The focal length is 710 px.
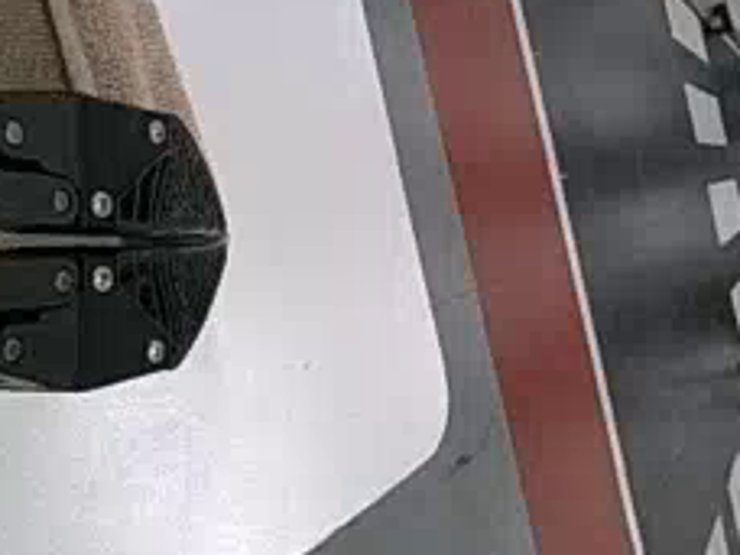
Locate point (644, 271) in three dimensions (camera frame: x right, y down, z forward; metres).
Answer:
(1.504, -0.034, 3.710)

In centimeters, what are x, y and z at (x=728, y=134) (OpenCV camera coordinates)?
(399.5, -158.8, 733.4)

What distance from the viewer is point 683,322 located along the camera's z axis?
13.848 feet

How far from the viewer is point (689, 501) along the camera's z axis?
3.618 metres

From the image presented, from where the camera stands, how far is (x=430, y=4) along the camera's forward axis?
7.283 ft

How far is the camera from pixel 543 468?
2309mm

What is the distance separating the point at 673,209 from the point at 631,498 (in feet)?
7.737

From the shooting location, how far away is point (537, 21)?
304.3cm

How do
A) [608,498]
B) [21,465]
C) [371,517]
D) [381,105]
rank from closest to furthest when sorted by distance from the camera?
[21,465]
[381,105]
[371,517]
[608,498]

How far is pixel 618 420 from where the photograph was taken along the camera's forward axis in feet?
9.740

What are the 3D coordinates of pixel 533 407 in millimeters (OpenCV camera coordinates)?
(551, 433, 2332)

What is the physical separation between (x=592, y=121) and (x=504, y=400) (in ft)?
6.159

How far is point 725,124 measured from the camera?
23.860 ft

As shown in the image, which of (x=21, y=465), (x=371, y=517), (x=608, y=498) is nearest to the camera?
(x=21, y=465)

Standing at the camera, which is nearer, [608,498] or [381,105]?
[381,105]

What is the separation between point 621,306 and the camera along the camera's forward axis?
328.7 cm

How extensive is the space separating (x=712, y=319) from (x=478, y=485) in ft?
12.364

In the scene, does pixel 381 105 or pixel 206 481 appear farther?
pixel 381 105

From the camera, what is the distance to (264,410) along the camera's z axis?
0.291 metres

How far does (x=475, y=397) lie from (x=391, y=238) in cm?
172.1

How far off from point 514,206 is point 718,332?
132.15 inches

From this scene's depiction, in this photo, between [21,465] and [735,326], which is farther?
[735,326]

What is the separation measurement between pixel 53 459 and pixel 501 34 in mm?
2706
